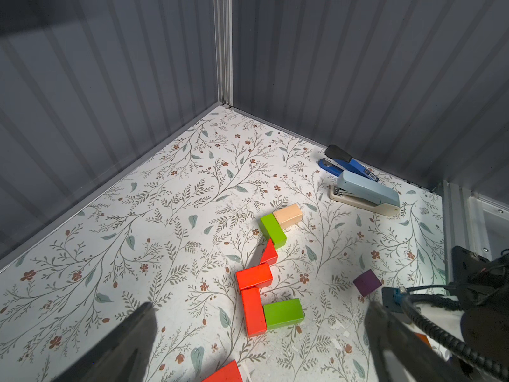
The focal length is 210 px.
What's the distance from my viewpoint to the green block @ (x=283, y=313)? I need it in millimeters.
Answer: Roughly 332 mm.
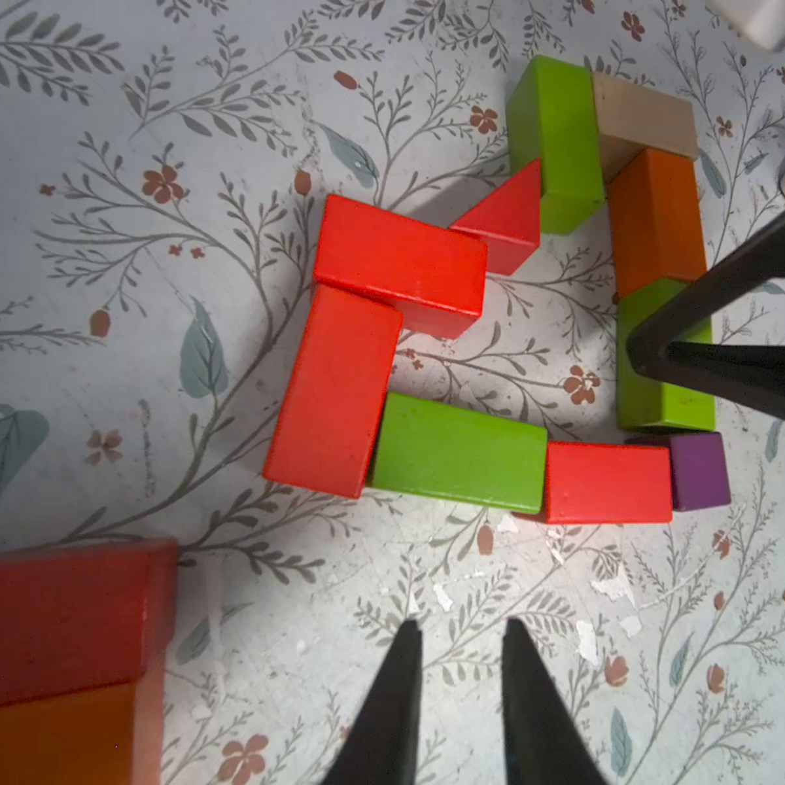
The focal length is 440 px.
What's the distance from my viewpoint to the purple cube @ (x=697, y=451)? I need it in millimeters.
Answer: Roughly 186 mm.
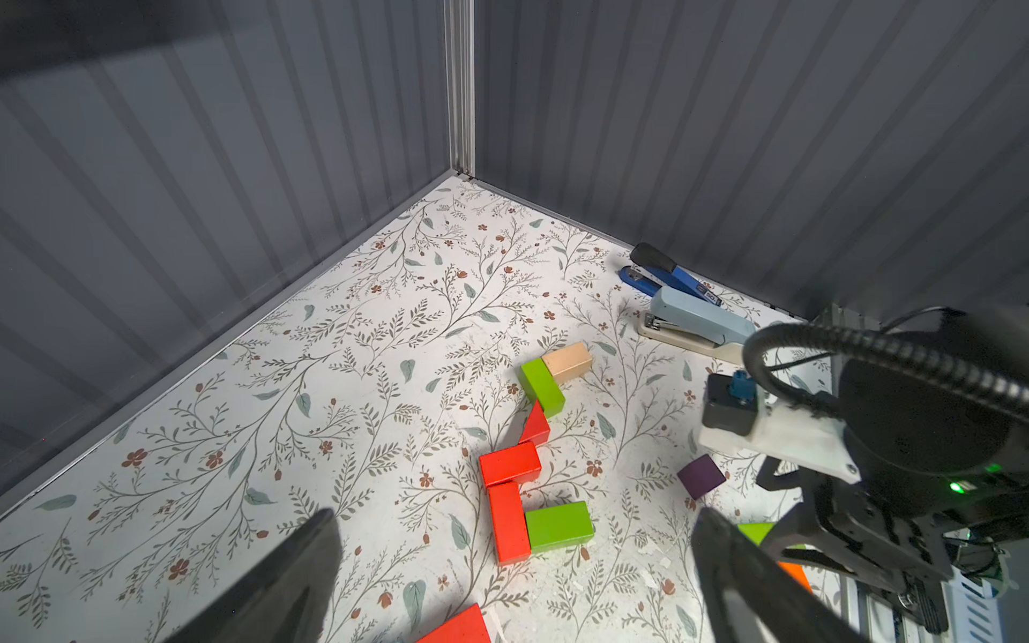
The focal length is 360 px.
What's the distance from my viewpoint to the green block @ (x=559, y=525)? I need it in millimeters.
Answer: Roughly 332 mm.
